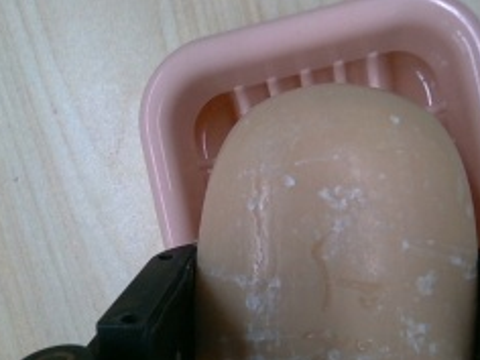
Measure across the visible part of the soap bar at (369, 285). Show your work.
Physical size: about 4.8 cm
Opposite edges: (196, 285), (474, 285)
Size in pixels = 474 - 196 = 278 px
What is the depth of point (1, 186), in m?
0.14
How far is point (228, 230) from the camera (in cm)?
7.3
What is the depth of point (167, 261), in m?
0.09
